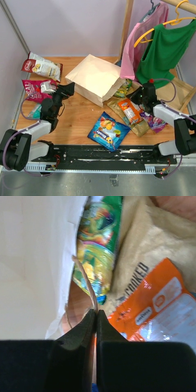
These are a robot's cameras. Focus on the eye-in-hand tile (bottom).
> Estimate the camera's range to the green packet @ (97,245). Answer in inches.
Approximately 6.6 in.
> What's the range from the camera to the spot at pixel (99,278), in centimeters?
Somewhere near 17.1 cm.
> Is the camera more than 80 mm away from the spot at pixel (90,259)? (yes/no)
Yes
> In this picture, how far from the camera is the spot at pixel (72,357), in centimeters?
Around 4.4 cm.
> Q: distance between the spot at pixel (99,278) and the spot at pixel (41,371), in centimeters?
Roughly 14.5 cm.
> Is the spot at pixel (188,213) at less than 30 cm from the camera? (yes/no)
Yes
